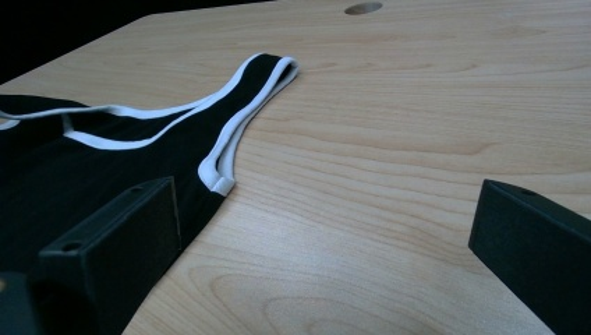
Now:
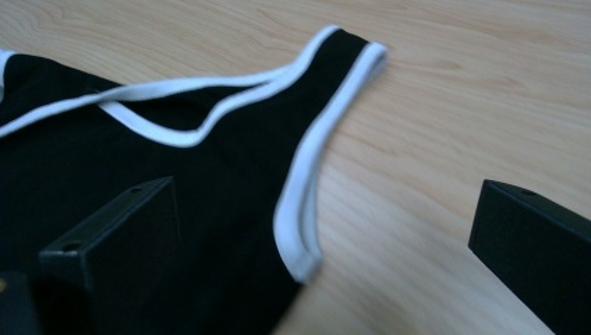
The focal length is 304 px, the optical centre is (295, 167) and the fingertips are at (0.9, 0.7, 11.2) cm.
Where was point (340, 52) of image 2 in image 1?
[262, 68]
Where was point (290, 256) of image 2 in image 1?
[211, 183]
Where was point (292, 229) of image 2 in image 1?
[211, 167]
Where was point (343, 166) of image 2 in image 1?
[256, 135]
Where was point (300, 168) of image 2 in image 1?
[223, 138]
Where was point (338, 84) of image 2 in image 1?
[259, 88]
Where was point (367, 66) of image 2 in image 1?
[279, 72]
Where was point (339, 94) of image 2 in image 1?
[259, 93]
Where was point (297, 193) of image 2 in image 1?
[218, 150]
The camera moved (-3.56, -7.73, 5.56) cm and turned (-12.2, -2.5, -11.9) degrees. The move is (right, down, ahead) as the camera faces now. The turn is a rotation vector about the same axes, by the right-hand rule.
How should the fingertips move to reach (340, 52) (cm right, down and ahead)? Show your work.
In image 1: (262, 68)
Lens distortion: small
With the camera's turn undone = (262, 68) rotated by (12.2, 2.5, 11.9) degrees = (303, -13)
Parallax in y = -13 - 52 = -65 px
Pixels from centre = -13 - 167 = -180 px
Depth = (focal length × move down - pixels from centre × move ahead) / parallax = (304 × (-7.73) - (-180) × 5.56) / (-65) = (-2349.92 - (-1000.8)) / (-65) = -1349.12 / (-65) = 20.8 cm
Right of the camera = (x - centre x) × depth / focal length = (340 - 295) × 20.8 / 304 = 3.1 cm
Down from the camera = (y - centre y) × depth / focal length = (52 - 167) × 20.8 / 304 = -7.9 cm
From the fingertips = (right, down, depth) - fingertips = (3.1, -7.9, 20.8) - (0.9, 0.7, 11.2) = (2.2, -8.6, 9.6) cm
Between the fingers? no
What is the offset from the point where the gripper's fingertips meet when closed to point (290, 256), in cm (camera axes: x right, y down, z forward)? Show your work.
In image 1: (211, 183)
Lens distortion: small
With the camera's turn undone = (211, 183) rotated by (12.2, 2.5, 11.9) degrees = (229, 102)
Parallax in y = 102 - 256 = -154 px
Pixels from centre = 102 - 167 = -65 px
Depth = (focal length × move down - pixels from centre × move ahead) / parallax = (304 × (-7.73) - (-65) × 5.56) / (-154) = (-2349.92 - (-361.4)) / (-154) = -1988.52 / (-154) = 12.9 cm
Right of the camera = (x - centre x) × depth / focal length = (290 - 295) × 12.9 / 304 = -0.2 cm
Down from the camera = (y - centre y) × depth / focal length = (256 - 167) × 12.9 / 304 = 3.8 cm
From the fingertips = (right, down, depth) - fingertips = (-0.2, 3.8, 12.9) - (0.9, 0.7, 11.2) = (-1.1, 3.1, 1.7) cm
Between the fingers? no
